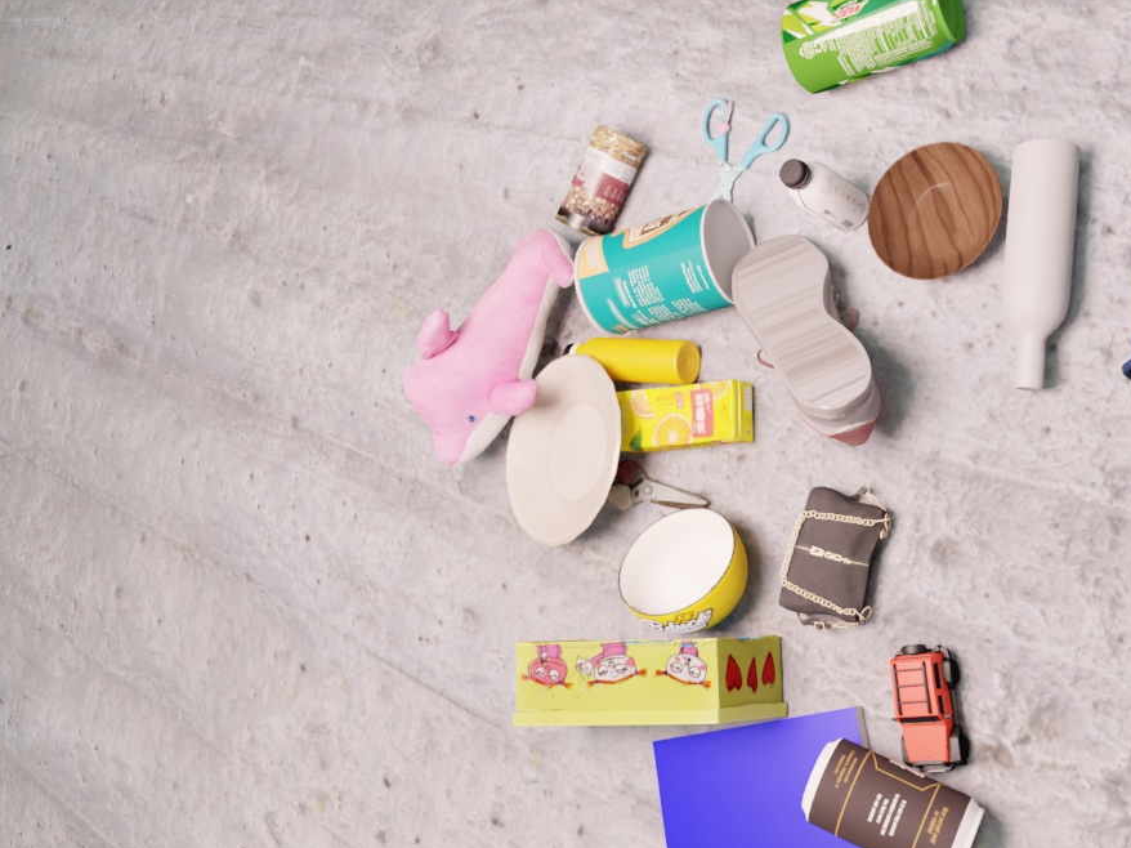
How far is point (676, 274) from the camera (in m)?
1.065
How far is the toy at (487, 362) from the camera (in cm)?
118.2
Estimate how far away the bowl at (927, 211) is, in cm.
100.7
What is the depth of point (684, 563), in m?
1.026
